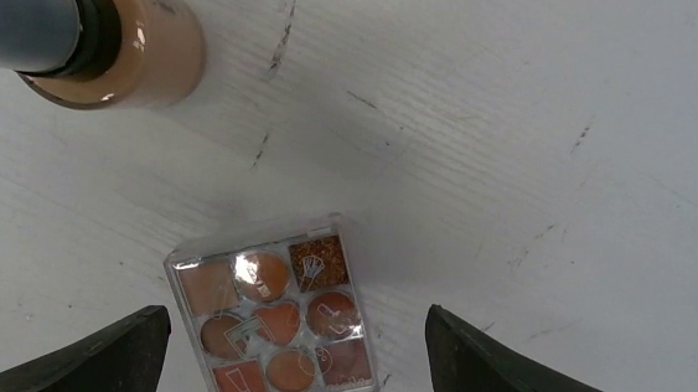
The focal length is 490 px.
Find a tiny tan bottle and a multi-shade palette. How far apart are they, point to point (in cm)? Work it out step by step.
Tiny tan bottle: at (94, 37), depth ≈ 9.9 cm
Multi-shade palette: at (273, 318), depth ≈ 18.3 cm
Offset across the image ≈ 7.4 cm
Depth offset = 18.3 - 9.9 = 8.4 cm
Distance = √(offset across the image² + depth offset²) = √(7.4² + 8.4²) = 11.2 cm
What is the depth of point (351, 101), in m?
0.162
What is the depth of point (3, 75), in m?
0.163
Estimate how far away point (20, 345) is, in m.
0.197
